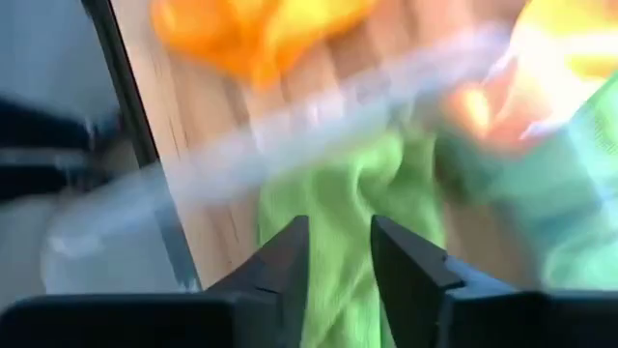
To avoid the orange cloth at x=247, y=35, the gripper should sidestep right.
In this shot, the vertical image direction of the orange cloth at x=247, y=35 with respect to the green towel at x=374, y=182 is up.
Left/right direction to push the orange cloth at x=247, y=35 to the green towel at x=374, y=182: right.
